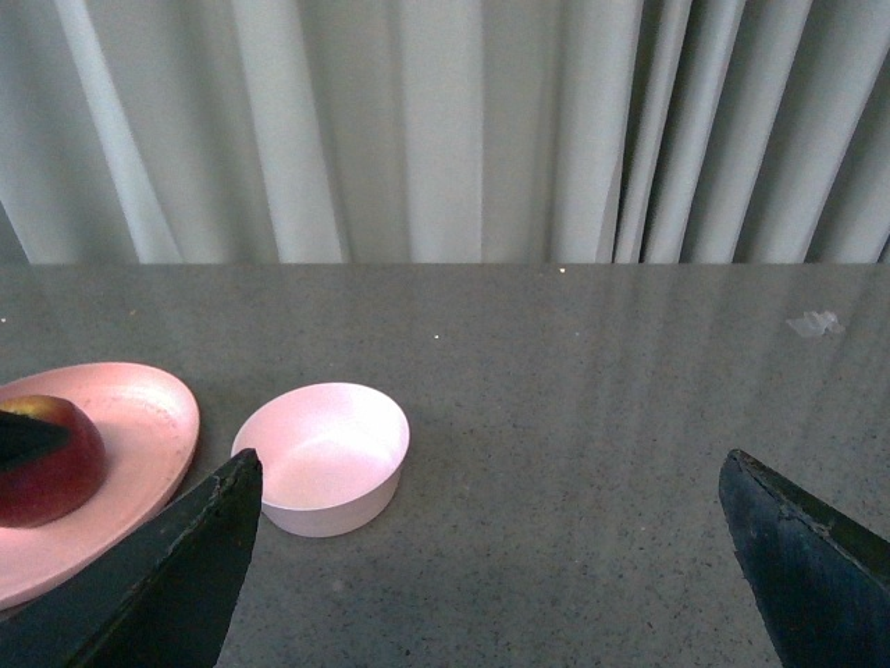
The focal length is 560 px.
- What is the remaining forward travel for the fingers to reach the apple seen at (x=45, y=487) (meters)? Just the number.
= 0.181
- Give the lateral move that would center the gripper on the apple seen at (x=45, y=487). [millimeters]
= 266 left
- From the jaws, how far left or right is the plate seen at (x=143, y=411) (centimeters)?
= 26.3 left
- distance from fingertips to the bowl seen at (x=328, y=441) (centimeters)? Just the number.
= 35.2
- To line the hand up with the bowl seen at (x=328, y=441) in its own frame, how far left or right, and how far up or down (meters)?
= 0.100 left, 0.216 down
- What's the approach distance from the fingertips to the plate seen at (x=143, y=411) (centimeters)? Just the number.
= 29.4
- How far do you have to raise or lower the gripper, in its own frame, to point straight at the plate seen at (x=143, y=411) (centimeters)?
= 21.3 down
